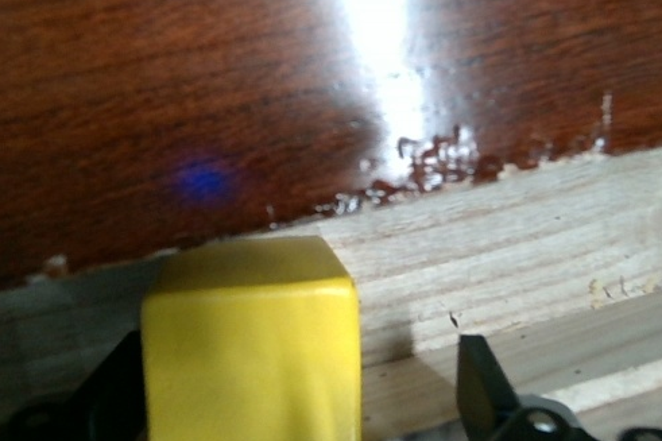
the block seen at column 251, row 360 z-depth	11.0 centimeters.
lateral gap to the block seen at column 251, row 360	Left: 1.0 centimeters.
